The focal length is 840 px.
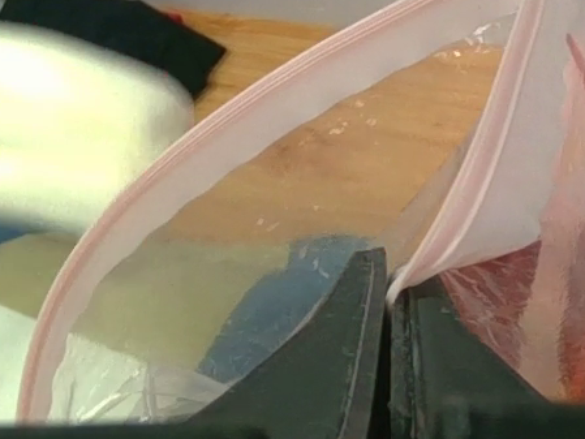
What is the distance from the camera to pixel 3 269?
0.599 meters

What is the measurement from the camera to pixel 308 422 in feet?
0.256

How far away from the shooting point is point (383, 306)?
11.6 centimetres

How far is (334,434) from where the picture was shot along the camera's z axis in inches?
2.91

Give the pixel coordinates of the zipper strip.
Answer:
(347, 43)

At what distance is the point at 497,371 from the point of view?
0.295 feet

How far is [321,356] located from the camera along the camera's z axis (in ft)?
0.320

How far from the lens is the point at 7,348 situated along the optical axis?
21.61 inches
